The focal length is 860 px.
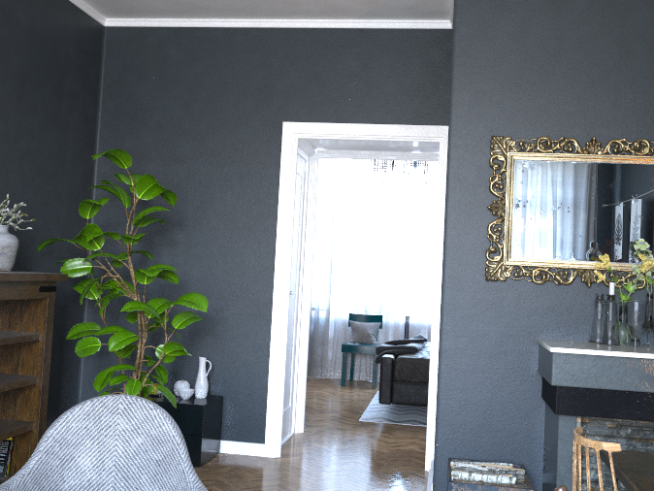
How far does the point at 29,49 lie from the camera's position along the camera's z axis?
5.09 metres

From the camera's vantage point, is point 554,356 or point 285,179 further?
point 285,179

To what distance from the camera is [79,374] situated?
605cm

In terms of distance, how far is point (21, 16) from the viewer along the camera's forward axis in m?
4.97

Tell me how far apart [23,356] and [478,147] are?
271cm

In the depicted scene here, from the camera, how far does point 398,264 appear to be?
405 inches

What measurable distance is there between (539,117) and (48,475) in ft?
10.1

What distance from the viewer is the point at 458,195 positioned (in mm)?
4623

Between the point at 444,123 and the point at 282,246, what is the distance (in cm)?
138

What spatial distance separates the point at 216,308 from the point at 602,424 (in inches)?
106

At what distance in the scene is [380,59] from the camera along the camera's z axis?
231 inches

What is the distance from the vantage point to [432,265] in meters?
10.2

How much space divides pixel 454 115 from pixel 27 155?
2.55 meters

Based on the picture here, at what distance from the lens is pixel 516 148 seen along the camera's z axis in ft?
15.0

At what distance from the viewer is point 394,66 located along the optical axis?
19.2ft

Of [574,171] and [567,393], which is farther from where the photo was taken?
[574,171]

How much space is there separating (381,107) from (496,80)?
134 cm

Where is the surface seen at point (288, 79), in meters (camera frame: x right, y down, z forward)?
(-0.27, -1.16, 5.94)

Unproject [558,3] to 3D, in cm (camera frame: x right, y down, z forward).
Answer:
(124, -130, 459)

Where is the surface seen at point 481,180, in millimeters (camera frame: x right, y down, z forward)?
(827, -346, 4609)

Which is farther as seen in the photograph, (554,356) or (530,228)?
(530,228)

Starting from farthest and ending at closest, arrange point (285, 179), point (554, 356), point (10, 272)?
1. point (285, 179)
2. point (10, 272)
3. point (554, 356)

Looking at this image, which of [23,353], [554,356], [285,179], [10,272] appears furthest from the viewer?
[285,179]
